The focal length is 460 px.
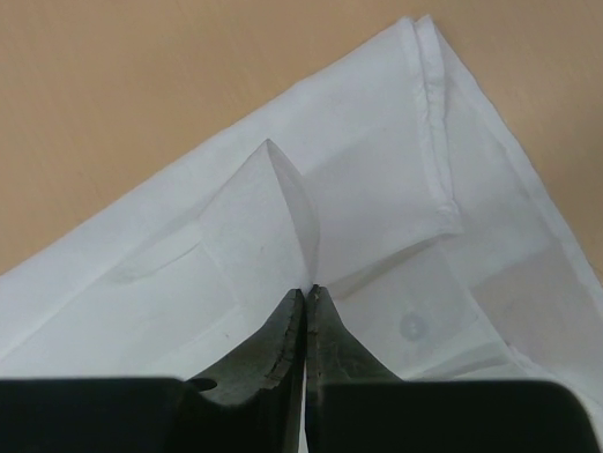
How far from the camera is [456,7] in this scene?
21.7 cm

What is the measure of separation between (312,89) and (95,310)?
0.165 meters

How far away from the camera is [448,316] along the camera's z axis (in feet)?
0.712

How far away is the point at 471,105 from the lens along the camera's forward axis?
21.7 centimetres

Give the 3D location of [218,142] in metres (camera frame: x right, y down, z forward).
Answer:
(-0.042, -0.043, 0.239)

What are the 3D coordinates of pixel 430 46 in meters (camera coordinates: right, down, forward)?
(0.061, -0.085, 0.216)

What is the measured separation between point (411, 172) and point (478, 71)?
0.058 m

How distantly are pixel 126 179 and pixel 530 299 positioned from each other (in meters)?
0.215

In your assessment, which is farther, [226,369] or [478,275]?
[478,275]

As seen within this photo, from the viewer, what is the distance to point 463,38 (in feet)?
0.712

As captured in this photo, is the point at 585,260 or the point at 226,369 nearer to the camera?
the point at 226,369

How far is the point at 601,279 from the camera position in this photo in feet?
0.679

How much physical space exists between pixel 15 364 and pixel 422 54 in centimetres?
27.4

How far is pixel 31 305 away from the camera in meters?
0.258

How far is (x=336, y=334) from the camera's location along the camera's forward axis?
10.1 cm

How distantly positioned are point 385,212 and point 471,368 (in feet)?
0.282

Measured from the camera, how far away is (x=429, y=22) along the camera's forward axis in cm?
21.6

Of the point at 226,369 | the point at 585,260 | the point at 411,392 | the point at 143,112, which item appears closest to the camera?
the point at 411,392

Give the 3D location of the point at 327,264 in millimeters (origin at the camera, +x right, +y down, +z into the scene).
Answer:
(13, 19, 229)

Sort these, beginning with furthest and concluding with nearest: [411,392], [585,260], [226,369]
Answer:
[585,260] → [226,369] → [411,392]

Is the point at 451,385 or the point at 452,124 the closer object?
the point at 451,385

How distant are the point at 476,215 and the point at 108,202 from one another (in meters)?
0.192

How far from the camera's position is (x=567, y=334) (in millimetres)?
208
